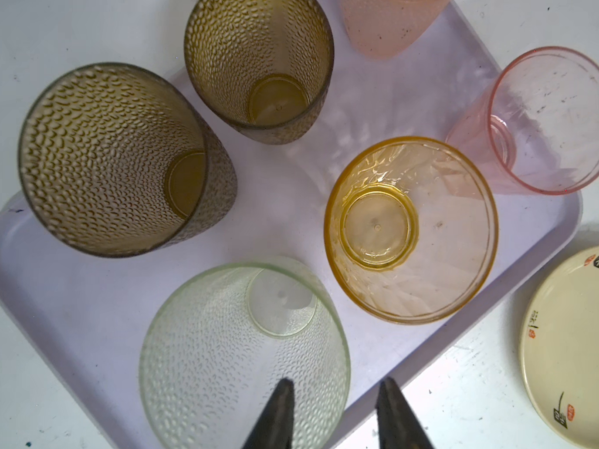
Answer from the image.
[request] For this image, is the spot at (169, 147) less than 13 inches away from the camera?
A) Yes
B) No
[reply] A
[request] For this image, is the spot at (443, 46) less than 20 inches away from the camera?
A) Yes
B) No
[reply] A
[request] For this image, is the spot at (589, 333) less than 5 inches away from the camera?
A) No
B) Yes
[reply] A
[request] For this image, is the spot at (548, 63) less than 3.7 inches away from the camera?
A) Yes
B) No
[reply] B
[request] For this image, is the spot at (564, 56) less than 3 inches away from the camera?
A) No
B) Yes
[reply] A
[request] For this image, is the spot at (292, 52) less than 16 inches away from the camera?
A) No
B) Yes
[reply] B
